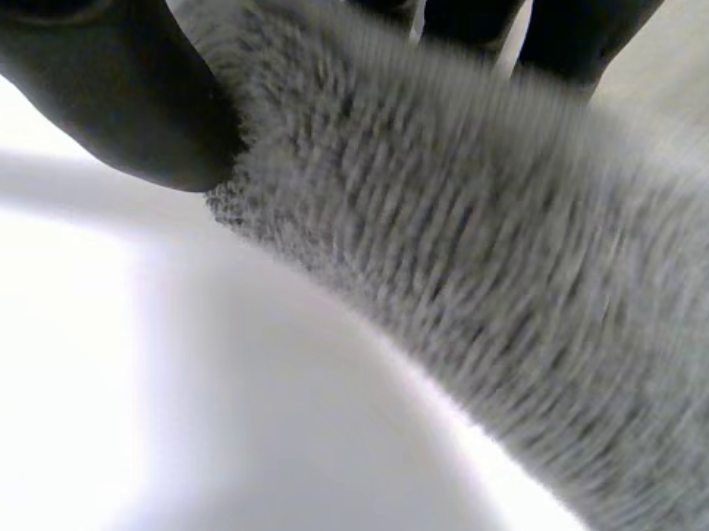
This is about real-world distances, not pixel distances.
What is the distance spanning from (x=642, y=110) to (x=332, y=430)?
0.415 metres

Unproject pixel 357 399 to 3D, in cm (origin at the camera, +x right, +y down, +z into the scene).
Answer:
(0.2, 11.4, 49.4)

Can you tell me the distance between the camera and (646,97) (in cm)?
56.5

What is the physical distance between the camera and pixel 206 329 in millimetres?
459

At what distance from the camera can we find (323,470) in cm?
41.1

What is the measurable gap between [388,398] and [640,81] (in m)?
0.381

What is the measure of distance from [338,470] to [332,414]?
0.052 meters

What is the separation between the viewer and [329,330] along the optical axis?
54.8cm

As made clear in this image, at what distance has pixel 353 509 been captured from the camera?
0.400 meters

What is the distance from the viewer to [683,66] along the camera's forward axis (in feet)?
1.801

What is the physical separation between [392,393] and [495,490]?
4.66 inches

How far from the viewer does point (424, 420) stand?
0.528 m

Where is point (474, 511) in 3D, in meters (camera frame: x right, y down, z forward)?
(0.096, 0.197, 0.471)

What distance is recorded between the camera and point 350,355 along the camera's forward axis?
536mm

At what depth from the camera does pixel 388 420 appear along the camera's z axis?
0.497 meters

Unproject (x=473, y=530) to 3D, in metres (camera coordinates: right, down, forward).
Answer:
(0.091, 0.204, 0.452)
